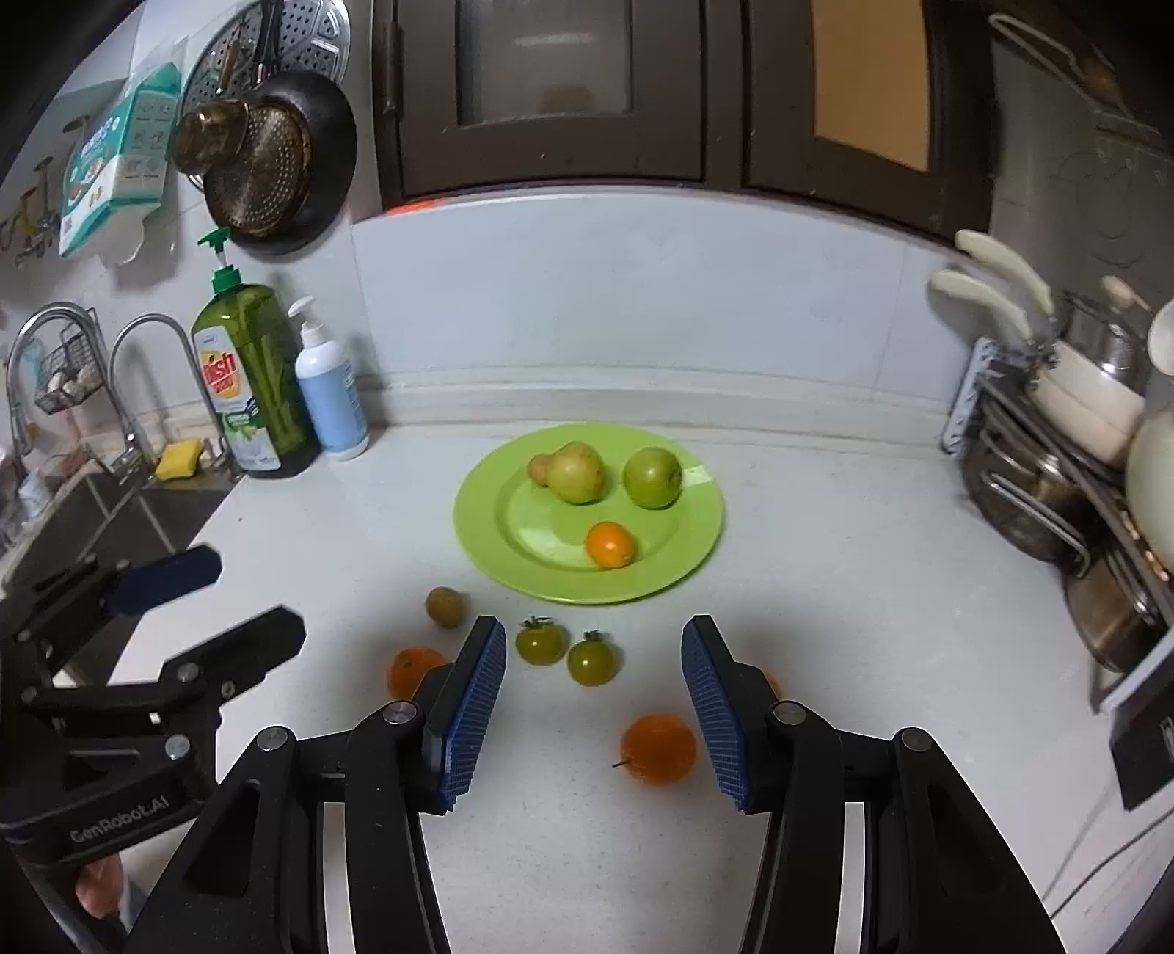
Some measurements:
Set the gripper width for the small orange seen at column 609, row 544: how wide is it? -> 3.7cm.
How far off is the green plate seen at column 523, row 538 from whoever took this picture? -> 35.7cm.
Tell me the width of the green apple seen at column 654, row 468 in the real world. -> 4.9cm.
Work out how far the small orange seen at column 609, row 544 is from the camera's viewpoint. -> 31.6cm.
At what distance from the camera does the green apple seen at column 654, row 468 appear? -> 35.7cm.
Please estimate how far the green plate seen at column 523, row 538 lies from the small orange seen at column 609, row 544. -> 7.8cm.
